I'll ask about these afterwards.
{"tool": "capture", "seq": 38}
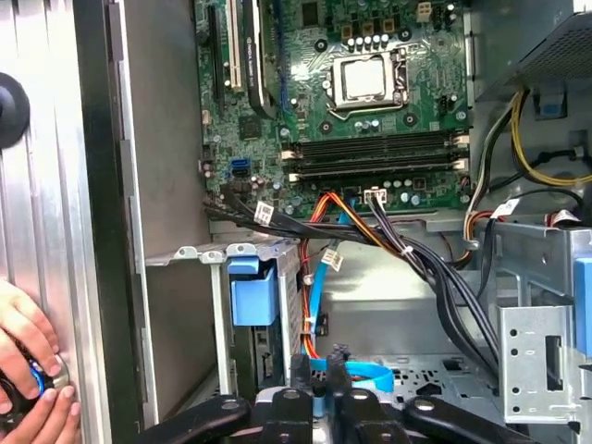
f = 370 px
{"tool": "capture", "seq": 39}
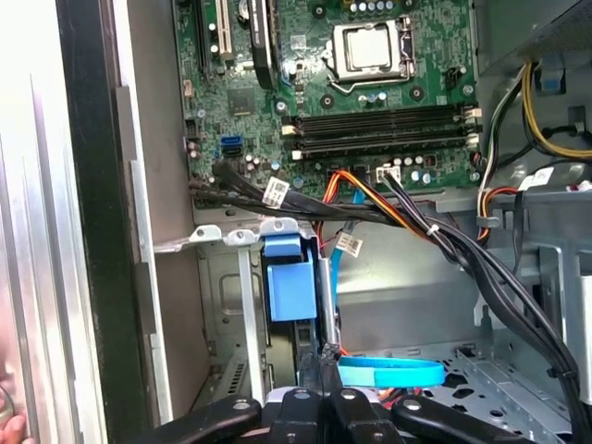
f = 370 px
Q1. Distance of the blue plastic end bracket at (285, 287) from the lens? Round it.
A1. About 0.17 m.

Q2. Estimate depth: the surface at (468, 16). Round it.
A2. About 0.31 m.

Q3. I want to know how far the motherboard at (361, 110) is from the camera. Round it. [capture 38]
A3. About 0.33 m.

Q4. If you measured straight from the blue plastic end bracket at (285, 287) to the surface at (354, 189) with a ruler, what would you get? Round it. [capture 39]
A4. About 0.16 m.

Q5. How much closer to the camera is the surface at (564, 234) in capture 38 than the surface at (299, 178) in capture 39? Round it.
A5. 0.12 m.

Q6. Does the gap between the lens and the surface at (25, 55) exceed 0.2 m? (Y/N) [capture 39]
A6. Y.

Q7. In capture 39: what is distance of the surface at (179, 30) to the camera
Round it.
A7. About 0.30 m.

